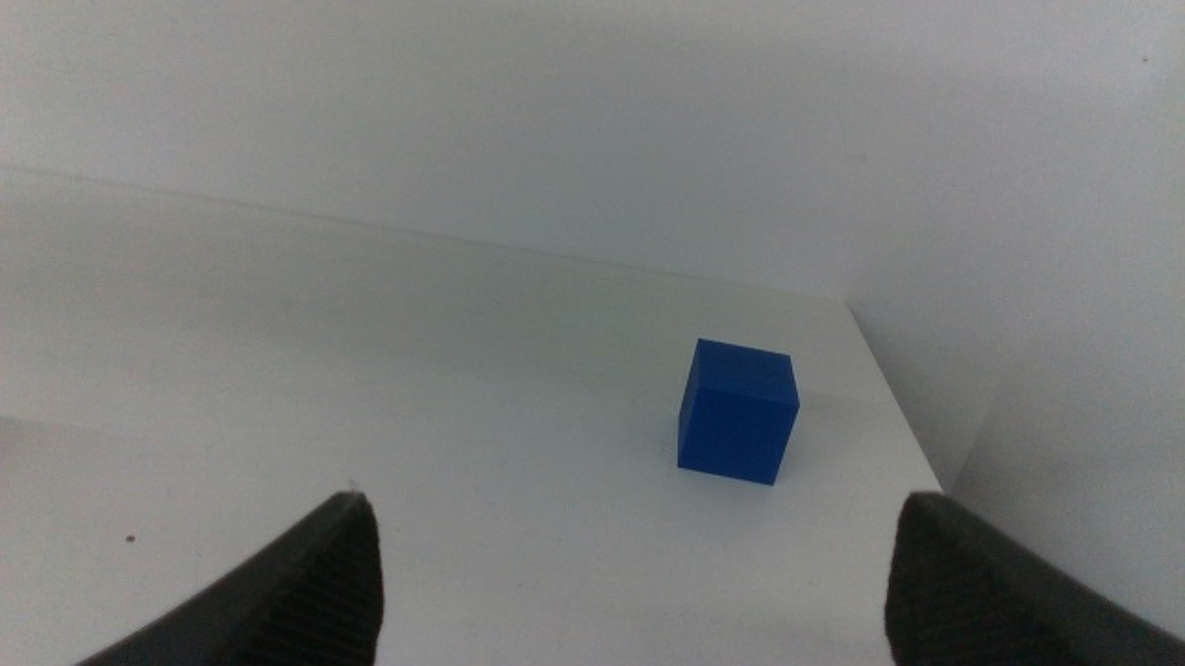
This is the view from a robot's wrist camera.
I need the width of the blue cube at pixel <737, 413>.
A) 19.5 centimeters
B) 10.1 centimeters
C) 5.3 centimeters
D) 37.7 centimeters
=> C
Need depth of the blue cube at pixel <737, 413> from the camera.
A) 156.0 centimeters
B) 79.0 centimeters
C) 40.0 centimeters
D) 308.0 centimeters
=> C
